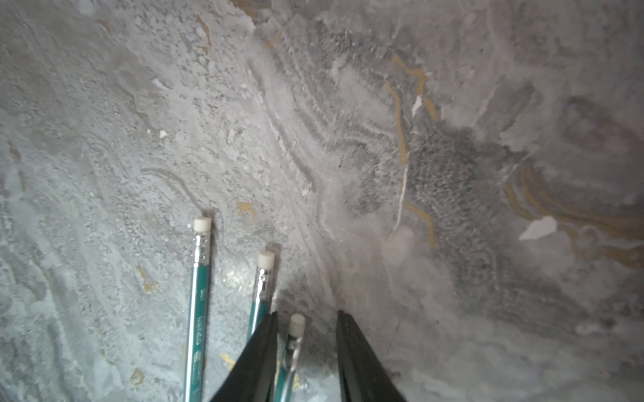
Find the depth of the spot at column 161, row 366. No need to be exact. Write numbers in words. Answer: Eleven centimetres
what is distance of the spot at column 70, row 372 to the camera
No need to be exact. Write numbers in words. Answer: Twelve centimetres
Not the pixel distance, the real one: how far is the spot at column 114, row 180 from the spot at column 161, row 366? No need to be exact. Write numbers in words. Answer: Nine centimetres
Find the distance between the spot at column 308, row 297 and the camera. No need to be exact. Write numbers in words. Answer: Ten centimetres
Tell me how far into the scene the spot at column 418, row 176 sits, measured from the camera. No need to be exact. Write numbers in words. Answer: Nine centimetres
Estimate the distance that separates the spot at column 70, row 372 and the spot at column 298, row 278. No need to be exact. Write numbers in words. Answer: Thirteen centimetres
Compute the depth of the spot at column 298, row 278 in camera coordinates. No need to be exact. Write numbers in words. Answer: Ten centimetres
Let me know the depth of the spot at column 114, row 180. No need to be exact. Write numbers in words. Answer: Eleven centimetres
